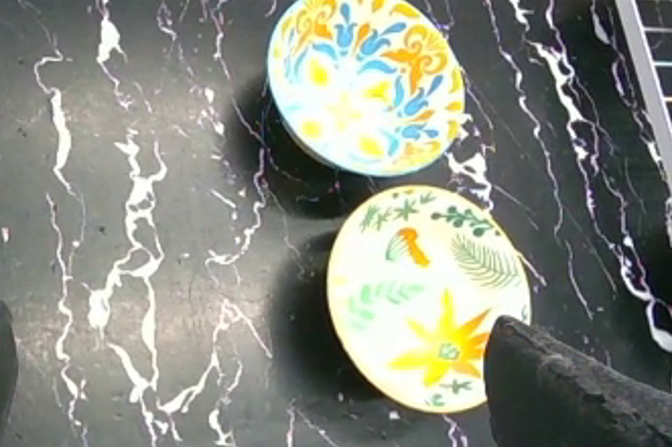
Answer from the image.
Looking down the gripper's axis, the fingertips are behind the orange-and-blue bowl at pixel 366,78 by 31.5 cm.
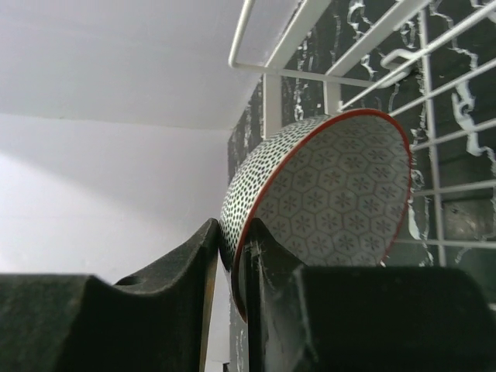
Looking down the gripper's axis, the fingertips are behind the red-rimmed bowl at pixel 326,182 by 4.2 cm.
